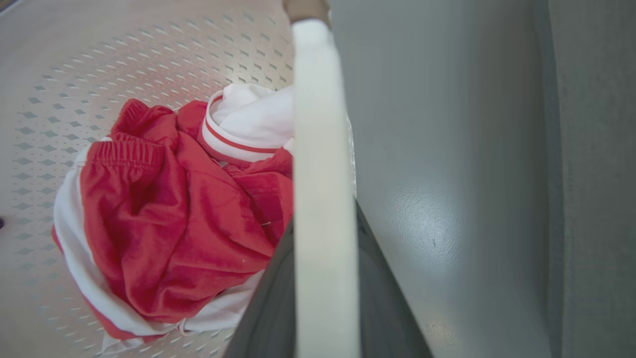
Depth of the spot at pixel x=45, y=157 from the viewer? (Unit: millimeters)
178 mm
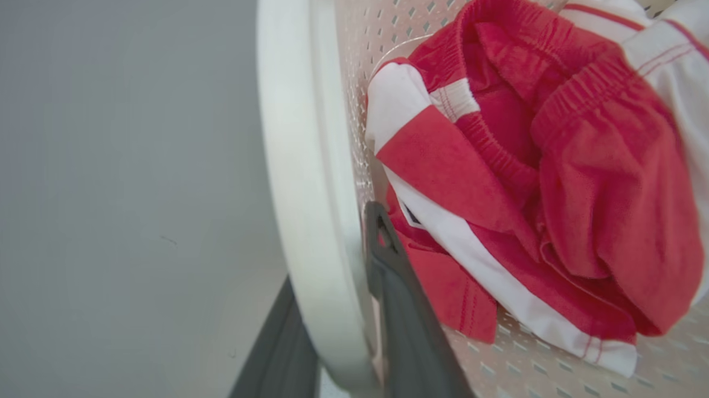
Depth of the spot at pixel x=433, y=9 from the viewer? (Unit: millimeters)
168 mm
